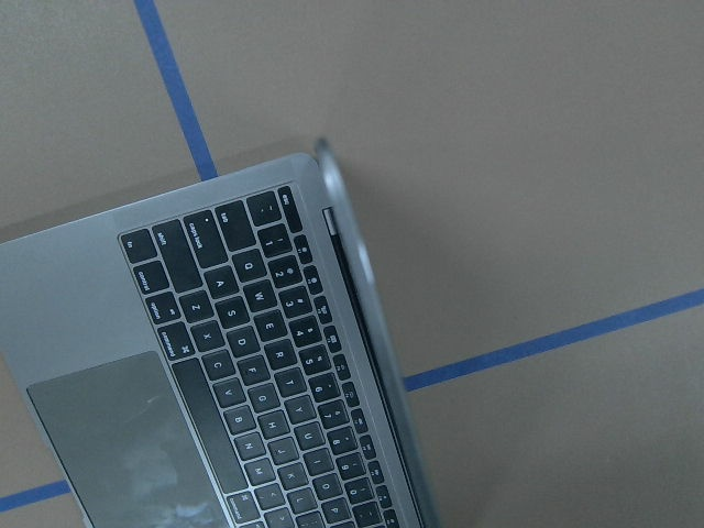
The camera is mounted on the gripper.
**Distance from the surface at (505, 382) to the surface at (155, 243), in cm?**
22.8 cm

**the surface at (155, 243) further than 70 cm from cam
Answer yes or no.**
No

**Could you work out the distance between the surface at (329, 472) and the surface at (271, 380), in cm?**
7.3 cm

**How far does the camera sit from the surface at (680, 28), in cm?**
27.5 cm

**Depth estimate for the surface at (271, 380), please. Report lengths in cm.**
30.8 cm

**Checking: how far is the surface at (680, 28) from the surface at (439, 270), in cm?**
18.4 cm

